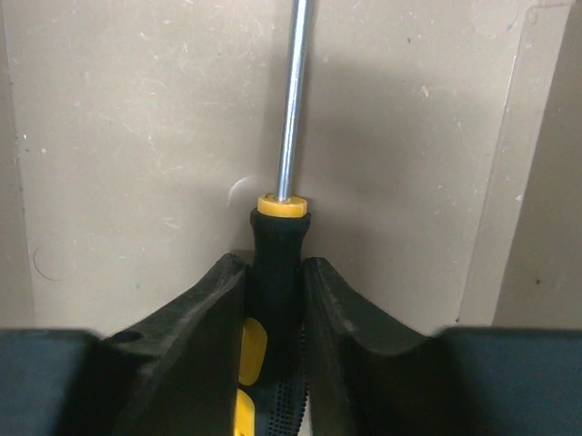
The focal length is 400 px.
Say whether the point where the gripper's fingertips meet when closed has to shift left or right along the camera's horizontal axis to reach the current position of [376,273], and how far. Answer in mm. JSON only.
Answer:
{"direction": "right", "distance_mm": 39}

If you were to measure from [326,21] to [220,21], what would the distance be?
0.112 feet

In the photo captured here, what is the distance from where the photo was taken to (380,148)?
0.137 metres

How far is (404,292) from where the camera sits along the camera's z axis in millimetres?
151

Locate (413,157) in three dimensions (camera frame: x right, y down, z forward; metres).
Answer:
(0.042, -0.021, 0.138)

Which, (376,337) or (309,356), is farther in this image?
(309,356)

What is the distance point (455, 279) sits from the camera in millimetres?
150

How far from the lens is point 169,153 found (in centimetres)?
13.6

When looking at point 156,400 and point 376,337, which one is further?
point 376,337

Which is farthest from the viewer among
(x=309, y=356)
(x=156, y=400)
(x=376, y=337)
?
(x=309, y=356)

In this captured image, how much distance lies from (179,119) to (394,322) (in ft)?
0.310

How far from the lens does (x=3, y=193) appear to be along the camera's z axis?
137 mm

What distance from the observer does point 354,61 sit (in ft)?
0.422

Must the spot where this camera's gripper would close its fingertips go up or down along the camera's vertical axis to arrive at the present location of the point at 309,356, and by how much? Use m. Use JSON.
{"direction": "down", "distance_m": 0.024}

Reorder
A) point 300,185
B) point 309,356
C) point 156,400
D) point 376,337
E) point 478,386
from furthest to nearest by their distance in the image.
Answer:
point 300,185
point 309,356
point 376,337
point 156,400
point 478,386

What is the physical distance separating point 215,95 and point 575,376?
0.122 metres

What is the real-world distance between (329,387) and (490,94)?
4.35 inches

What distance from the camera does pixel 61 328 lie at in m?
0.153

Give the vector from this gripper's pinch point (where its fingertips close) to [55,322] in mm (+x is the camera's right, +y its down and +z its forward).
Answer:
(-87, 24, 3)

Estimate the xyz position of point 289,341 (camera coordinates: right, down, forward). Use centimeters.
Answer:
(0.0, 4.2, 13.3)

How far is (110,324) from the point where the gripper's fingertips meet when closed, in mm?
69

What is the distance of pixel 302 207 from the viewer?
0.131 metres

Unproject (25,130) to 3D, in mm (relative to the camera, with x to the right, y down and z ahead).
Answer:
(-91, -30, 132)

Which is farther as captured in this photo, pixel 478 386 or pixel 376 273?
pixel 376 273

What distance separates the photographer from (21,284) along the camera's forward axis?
0.147m

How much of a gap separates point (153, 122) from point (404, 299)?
0.368 ft

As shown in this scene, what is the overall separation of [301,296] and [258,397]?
0.037 metres
